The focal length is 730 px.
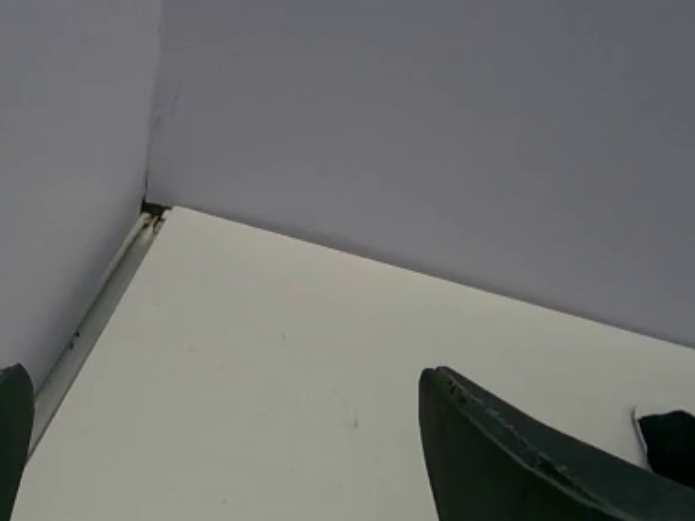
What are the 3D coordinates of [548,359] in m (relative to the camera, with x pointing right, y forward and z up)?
(0.238, 0.898, -0.120)

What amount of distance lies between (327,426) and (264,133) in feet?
1.24

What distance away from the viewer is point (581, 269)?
943mm

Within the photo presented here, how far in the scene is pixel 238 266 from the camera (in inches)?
35.60

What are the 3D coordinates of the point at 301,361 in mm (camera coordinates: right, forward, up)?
(-51, 799, -112)

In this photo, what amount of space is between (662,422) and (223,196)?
0.59 metres

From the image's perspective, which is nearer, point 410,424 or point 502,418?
point 502,418

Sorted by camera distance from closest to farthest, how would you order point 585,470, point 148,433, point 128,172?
point 585,470, point 148,433, point 128,172

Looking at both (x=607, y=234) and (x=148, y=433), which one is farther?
(x=607, y=234)

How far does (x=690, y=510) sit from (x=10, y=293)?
63.3cm

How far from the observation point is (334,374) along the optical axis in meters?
0.80

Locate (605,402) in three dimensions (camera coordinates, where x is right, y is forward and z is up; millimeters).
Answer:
(293, 865, -163)

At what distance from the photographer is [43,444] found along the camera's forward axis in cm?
63.3

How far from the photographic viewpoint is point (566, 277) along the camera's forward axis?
0.95 m

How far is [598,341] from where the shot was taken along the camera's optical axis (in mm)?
952

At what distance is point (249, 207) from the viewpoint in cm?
98.0

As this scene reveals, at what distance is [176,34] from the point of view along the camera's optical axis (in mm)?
849

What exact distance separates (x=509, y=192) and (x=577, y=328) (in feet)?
0.68

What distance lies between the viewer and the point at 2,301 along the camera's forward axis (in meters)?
0.61

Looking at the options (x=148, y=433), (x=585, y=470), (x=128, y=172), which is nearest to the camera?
(x=585, y=470)

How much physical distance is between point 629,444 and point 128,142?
660 mm

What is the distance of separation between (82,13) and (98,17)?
42mm
